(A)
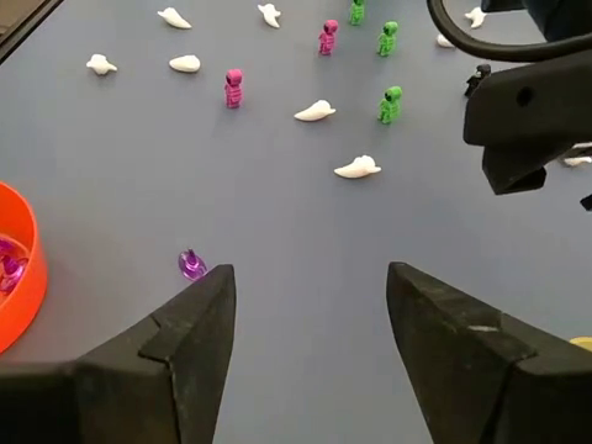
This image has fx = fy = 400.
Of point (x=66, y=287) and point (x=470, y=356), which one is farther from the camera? Point (x=66, y=287) is further away.
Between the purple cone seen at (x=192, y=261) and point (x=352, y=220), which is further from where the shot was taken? Point (x=352, y=220) is more distant.
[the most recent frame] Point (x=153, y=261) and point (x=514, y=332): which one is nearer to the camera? Point (x=514, y=332).
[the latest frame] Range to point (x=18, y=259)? 9.2 inches from the camera.
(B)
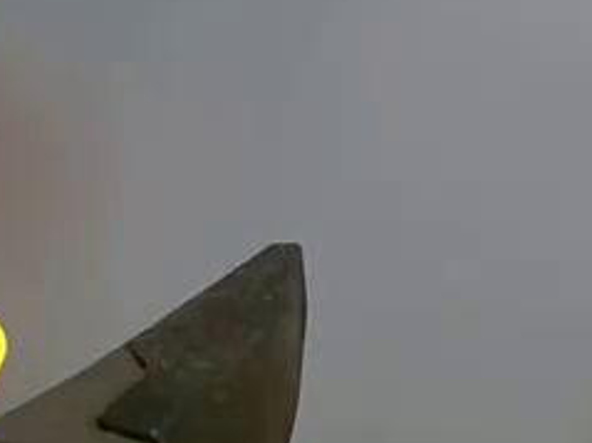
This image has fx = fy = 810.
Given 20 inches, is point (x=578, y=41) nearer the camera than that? Yes
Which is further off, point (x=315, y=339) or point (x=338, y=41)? Point (x=338, y=41), I'd say.
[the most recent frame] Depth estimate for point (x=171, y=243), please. Approximately 11.2 inches.
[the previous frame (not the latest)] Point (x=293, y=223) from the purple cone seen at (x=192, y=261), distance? Close to 3.1 inches.
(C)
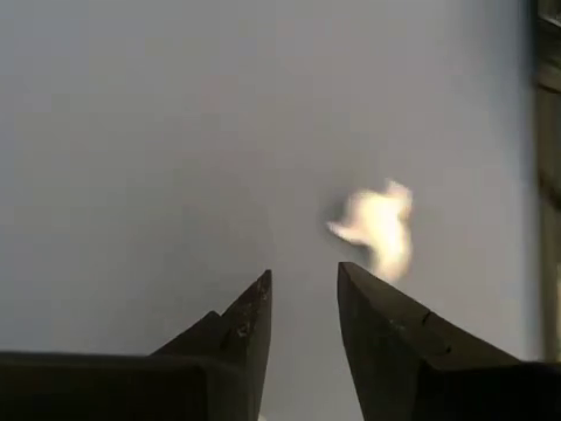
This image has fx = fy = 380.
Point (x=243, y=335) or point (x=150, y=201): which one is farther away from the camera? It's point (x=150, y=201).
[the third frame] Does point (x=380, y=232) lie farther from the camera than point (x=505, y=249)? No
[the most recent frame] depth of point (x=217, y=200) It's about 4.6 inches away.
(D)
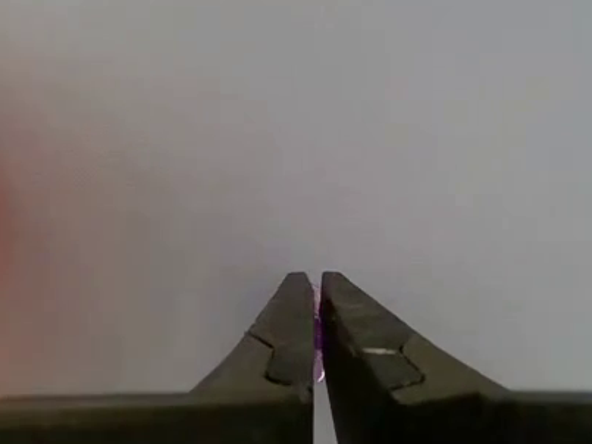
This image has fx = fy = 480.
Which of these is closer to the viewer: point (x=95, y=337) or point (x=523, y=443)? Point (x=523, y=443) is closer to the camera.
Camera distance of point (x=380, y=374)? It's roughly 2.6 inches from the lens.
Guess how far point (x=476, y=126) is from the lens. It's 5.4 inches away.
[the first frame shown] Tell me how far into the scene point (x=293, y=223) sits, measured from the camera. I'd say 11.4 inches.
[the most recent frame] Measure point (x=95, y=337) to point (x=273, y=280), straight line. They're about 2.0 inches apart.
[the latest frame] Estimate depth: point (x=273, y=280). 5.1 inches from the camera.
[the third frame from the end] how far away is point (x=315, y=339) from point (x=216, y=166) About 2.9 inches.
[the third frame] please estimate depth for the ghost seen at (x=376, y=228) Depth: 5.0 inches.
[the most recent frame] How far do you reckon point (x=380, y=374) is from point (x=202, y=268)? ~2.9 inches
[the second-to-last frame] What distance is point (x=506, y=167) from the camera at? About 6.7 inches.
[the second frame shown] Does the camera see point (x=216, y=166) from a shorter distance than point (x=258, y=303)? No
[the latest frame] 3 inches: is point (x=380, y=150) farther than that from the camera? Yes
